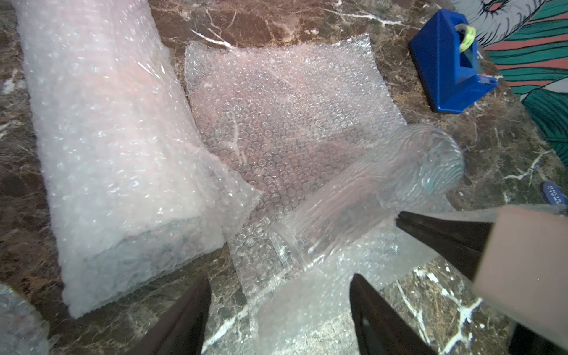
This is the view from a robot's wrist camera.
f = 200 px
Prompt: nearer the camera? pixel (177,215) or pixel (480,139)
Response: Pixel (177,215).

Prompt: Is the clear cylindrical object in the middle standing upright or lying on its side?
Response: Lying on its side

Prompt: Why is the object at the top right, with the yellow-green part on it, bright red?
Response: It isn't red; it's blue.

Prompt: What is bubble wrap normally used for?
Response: It is used to cushion and protect fragile items during packing or shipping.

Prompt: How far from the camera would you say pixel (437,53) is? Round it. Write numbers in words.
Response: Thirty-three centimetres.

Prompt: Compute the depth of pixel (424,337) in camera coordinates. Round it. Write numbers in words.
Response: Twenty-two centimetres.

Prompt: Say whether the bubble wrap near (276,116) is located less than 20 centimetres from the camera that shot this. (Y/N)
Response: N.

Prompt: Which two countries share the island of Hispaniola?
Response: Haiti and the Dominican Republic share the island of Hispaniola.

